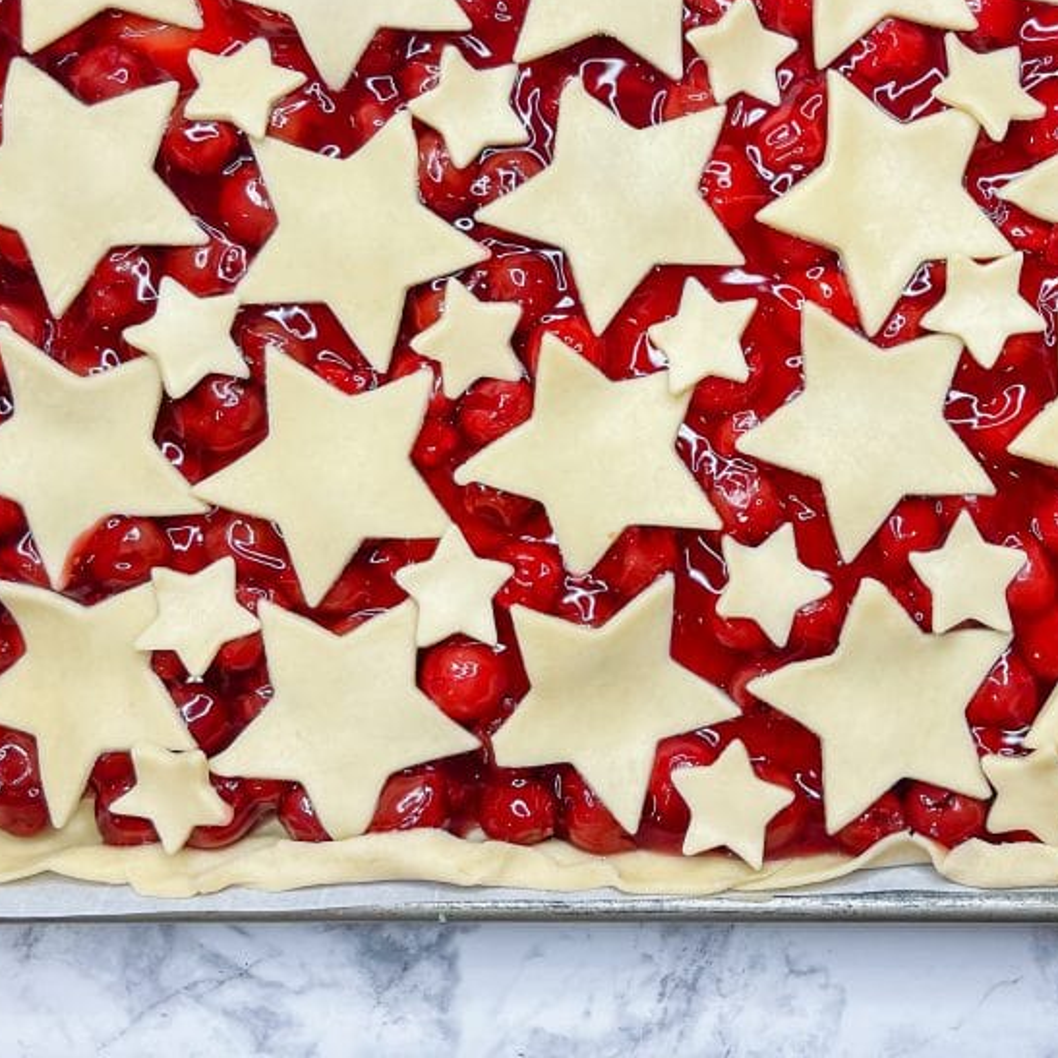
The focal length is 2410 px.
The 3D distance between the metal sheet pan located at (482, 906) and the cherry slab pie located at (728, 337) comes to 142 millimetres.
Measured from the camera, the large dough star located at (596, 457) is 546 millimetres away.
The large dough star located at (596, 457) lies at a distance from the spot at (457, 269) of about 53 millimetres.
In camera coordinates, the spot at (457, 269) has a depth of 549 millimetres.
